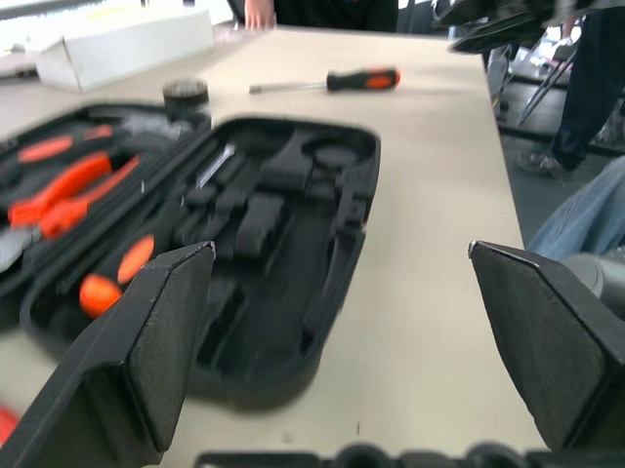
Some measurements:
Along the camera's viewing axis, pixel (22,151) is 30 cm out.
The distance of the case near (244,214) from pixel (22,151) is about 20 cm.
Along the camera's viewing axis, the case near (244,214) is 24 cm out.
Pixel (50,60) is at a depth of 48 cm.
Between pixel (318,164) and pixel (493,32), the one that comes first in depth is pixel (318,164).
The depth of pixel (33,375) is 17 cm.
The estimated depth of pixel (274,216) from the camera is 23 cm.
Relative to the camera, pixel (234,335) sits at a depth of 18 cm.
